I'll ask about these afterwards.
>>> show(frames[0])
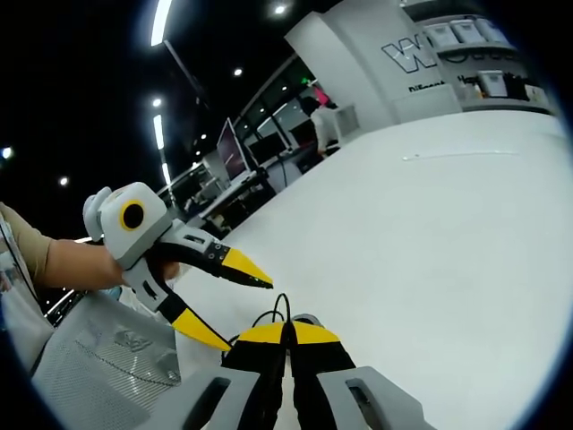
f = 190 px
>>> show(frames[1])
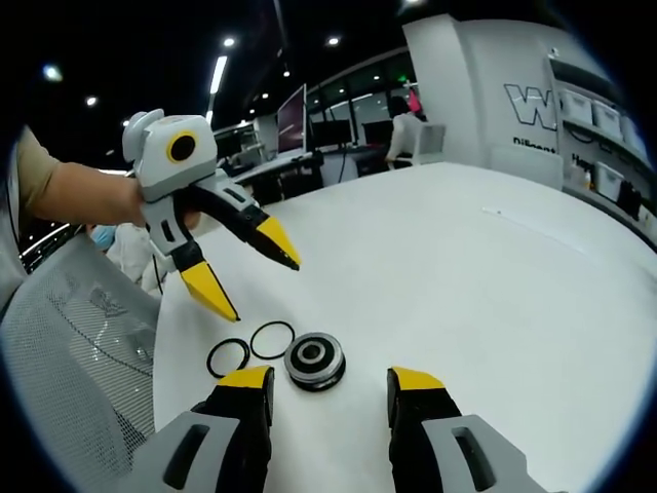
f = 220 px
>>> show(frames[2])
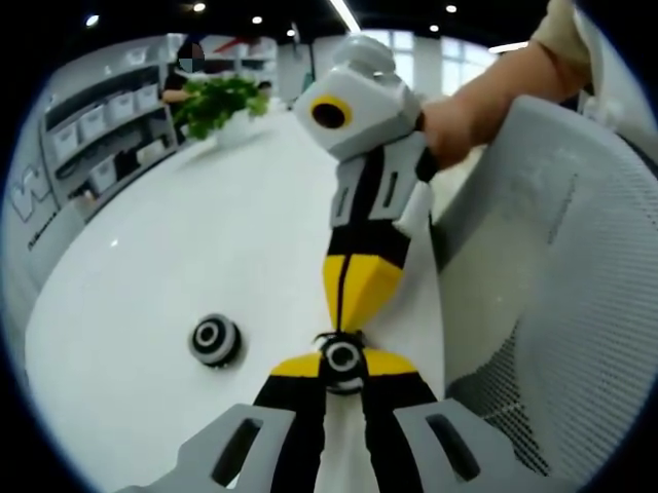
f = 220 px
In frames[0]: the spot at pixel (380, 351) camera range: 105 millimeters
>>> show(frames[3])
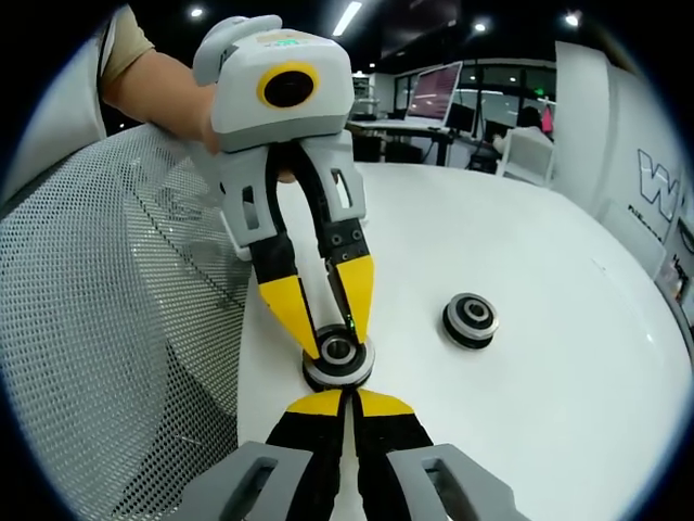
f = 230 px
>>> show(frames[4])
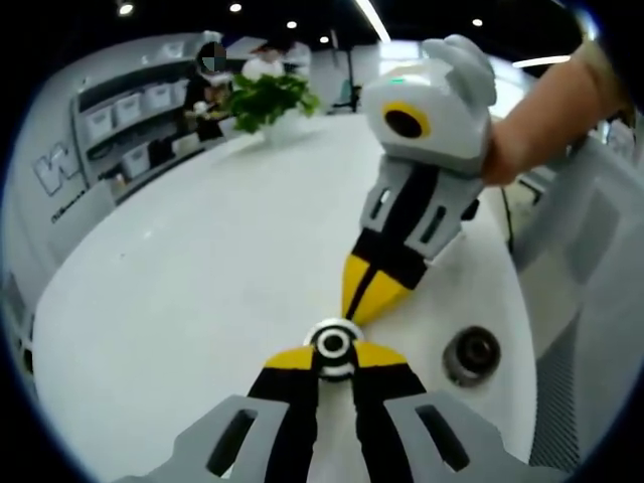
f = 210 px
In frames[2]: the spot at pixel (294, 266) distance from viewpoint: 207 millimeters
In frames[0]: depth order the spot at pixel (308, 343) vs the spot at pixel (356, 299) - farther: The spot at pixel (356, 299)
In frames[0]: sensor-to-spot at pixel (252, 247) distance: 396 millimeters
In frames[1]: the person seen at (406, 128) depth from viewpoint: 1499 millimeters
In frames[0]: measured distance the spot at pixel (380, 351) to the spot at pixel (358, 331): 28 millimeters
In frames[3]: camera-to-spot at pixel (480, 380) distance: 124 millimeters
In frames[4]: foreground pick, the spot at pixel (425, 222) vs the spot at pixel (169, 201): The spot at pixel (425, 222)
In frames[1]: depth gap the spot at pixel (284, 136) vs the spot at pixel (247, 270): 427 millimeters
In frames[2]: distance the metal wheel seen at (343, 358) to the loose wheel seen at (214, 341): 91 millimeters
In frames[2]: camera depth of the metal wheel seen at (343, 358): 119 millimeters
